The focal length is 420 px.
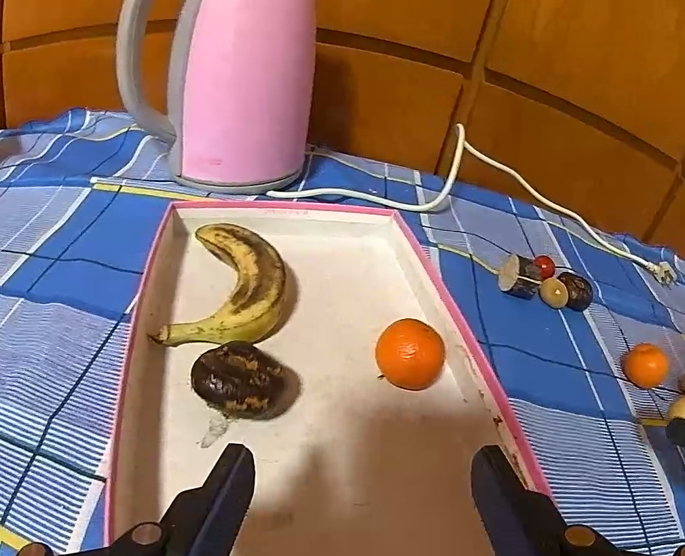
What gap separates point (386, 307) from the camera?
290mm

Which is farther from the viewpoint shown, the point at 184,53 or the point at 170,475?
the point at 184,53

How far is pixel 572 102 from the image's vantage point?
484mm

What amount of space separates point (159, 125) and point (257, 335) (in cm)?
24.0

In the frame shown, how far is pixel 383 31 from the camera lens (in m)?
0.465

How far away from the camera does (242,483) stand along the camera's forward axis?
3.79 inches

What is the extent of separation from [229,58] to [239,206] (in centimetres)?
13.3

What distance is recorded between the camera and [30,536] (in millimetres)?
120

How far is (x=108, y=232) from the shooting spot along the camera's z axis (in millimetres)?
316

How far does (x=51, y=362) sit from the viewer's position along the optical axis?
0.201 meters

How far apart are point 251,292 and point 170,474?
11.4cm

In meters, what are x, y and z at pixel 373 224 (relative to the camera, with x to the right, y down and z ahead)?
(0.026, -0.045, 0.348)

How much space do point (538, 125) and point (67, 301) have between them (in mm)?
580

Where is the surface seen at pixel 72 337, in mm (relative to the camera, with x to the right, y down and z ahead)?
(-170, 30, 221)

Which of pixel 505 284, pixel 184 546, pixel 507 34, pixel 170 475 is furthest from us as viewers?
pixel 507 34

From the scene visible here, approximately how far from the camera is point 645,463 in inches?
8.52

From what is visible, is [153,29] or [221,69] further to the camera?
[153,29]

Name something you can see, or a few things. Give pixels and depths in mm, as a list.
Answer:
- tray (453, 316): 252 mm
